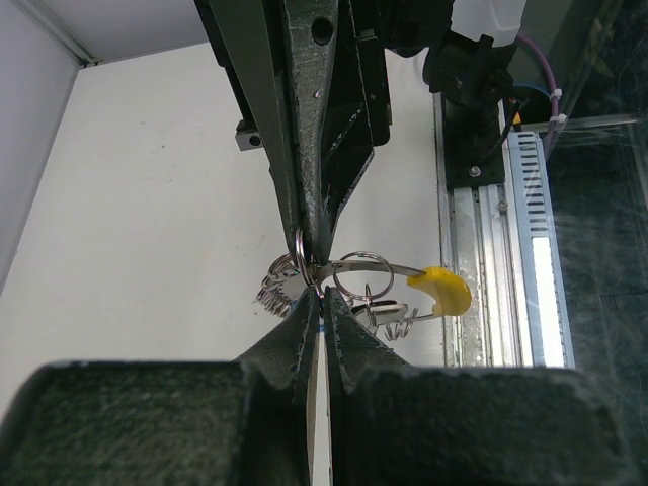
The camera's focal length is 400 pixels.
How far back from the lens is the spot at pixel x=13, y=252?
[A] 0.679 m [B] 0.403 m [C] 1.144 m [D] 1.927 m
[A] 0.679 m

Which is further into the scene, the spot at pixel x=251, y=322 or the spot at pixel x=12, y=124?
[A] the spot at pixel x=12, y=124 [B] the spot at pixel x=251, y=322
[A] the spot at pixel x=12, y=124

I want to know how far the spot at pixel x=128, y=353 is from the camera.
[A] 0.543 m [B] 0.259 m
[A] 0.543 m

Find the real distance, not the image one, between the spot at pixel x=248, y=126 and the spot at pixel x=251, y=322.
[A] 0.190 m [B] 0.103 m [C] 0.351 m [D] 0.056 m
[C] 0.351 m

